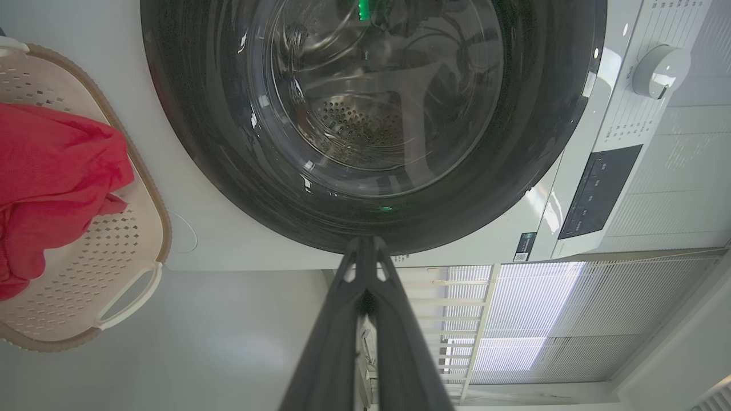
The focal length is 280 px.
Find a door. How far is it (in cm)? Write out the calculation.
Position in the image: (188, 115)
Edges: (172, 127), (575, 127)
Size in pixels = 575 - 172 = 403 px
True size ≈ 46.2 cm
Depth = focal length × true size / size in pixels = 280 × 46.2 / 403 = 32.1 cm
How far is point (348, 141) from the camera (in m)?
0.385
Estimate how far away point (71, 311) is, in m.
0.304
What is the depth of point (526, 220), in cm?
40.7
